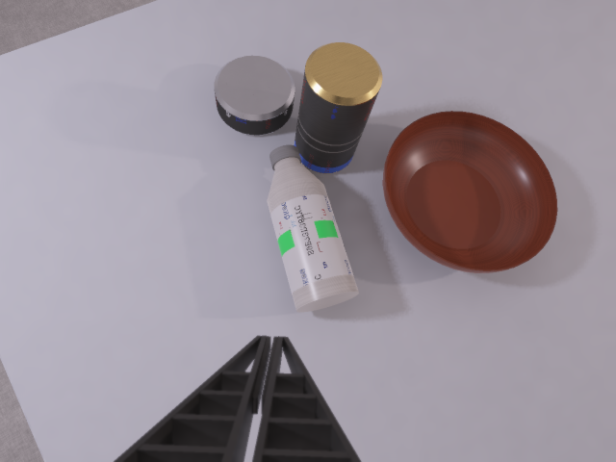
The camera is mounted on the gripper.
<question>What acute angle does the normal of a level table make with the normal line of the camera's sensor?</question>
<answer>22°</answer>
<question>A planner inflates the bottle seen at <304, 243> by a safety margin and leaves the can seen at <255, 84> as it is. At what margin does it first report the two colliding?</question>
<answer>41 mm</answer>
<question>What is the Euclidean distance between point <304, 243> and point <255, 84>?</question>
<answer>190 mm</answer>
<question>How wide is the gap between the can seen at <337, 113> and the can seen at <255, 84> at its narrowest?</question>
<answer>17 mm</answer>
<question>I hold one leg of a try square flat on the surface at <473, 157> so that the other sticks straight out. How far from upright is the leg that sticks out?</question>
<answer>29°</answer>
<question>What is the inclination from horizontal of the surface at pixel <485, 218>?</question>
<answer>0°</answer>
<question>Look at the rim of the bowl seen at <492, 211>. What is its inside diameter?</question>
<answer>172 mm</answer>
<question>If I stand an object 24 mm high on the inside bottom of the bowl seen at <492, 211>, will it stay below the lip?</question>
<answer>yep</answer>
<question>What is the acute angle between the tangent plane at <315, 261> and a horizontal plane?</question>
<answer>13°</answer>
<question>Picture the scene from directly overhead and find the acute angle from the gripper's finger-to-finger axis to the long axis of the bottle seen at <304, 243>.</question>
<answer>72°</answer>
